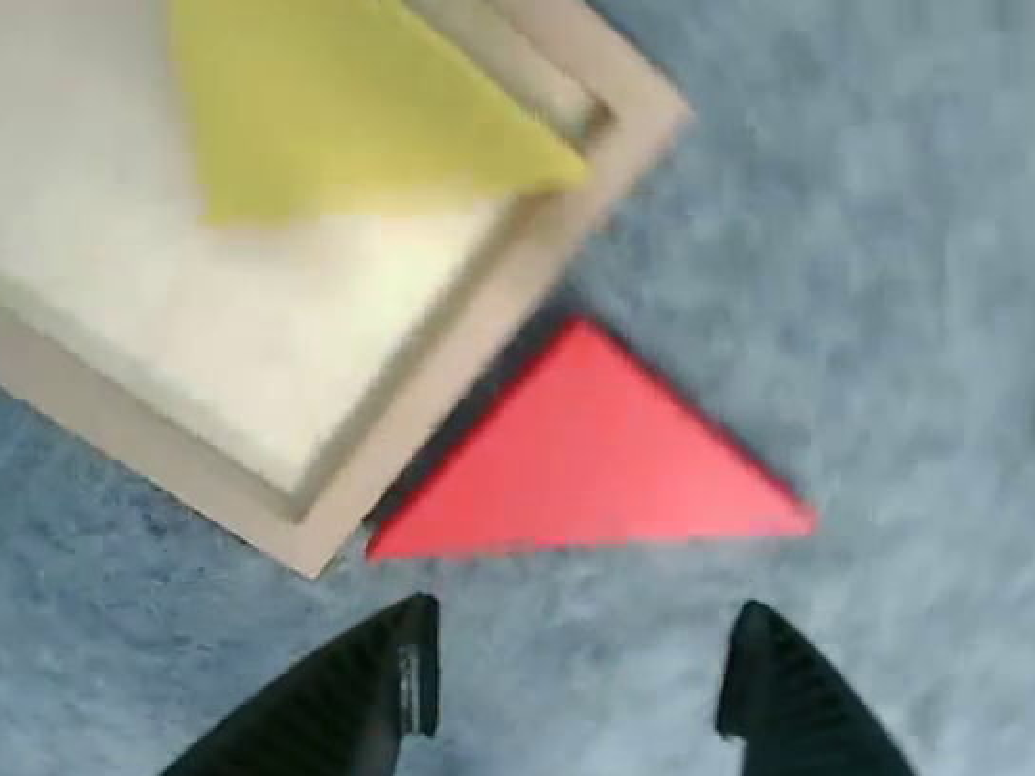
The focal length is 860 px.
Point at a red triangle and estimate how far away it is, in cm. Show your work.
Pixel: (591, 455)
Opposite edges: (578, 320), (591, 544)
Apparent span = √((591 - 578)² + (544 - 320)²) = 224 px
Actual span ≈ 4.7 cm
Distance from the camera = focal length · actual span / apparent span = 860 · 4.7 / 224 = 18.0 cm
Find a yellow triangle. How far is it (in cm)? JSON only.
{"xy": [326, 104], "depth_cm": 14.4}
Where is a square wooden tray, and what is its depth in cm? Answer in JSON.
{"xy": [301, 512], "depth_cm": 18.3}
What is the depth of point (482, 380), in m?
0.177
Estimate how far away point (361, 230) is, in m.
0.164
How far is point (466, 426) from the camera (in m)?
0.180
